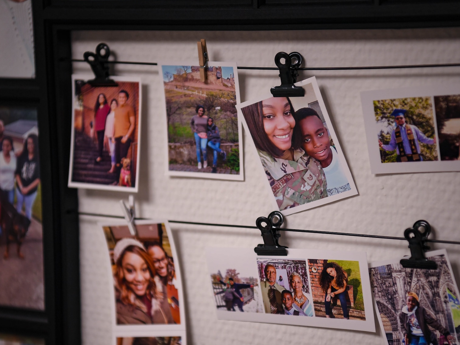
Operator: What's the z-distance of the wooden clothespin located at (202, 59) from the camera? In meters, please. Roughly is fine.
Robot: 0.45
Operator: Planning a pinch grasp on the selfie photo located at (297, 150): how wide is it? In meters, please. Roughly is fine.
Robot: 0.06
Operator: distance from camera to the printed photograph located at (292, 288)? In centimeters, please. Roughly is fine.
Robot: 46
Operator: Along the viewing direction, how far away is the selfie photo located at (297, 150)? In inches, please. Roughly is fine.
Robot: 18
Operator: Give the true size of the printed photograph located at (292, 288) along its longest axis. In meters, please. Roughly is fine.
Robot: 0.11
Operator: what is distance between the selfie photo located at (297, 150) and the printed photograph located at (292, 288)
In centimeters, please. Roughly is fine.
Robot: 10
